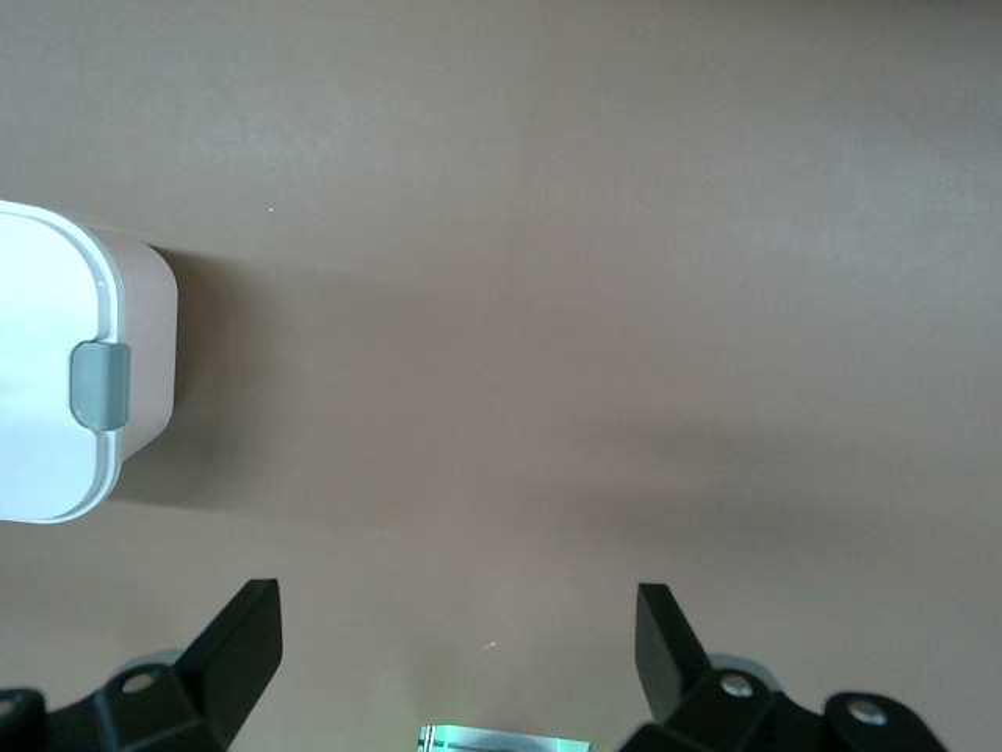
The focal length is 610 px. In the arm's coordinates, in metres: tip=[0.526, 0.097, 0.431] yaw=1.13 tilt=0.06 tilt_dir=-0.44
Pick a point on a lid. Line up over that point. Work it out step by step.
Lid: at (64, 359)
Where the gripper would land: (489, 360)
Offset right in the picture ≈ -0.301 m
Offset up in the picture ≈ 0.028 m
Picture right, in the arm's axes = (cos(yaw), sin(yaw)) = (cos(1.13), sin(1.13)) = (0.427, 0.904)
Picture up, in the arm's axes = (-sin(yaw), cos(yaw)) = (-0.904, 0.427)
Move = offset right × picture right + offset up × picture up = -0.301 × (0.427, 0.904) + 0.028 × (-0.904, 0.427) = (-0.154, -0.260) m
Target = tip + move = (0.526, 0.097) + (-0.154, -0.260) = (0.372, -0.163) m
Length of the move = √((-0.154)² + (-0.260)²) = 0.302 m
Already lined up (within 0.02 m)? 0.302 ≥ 0.02, so no
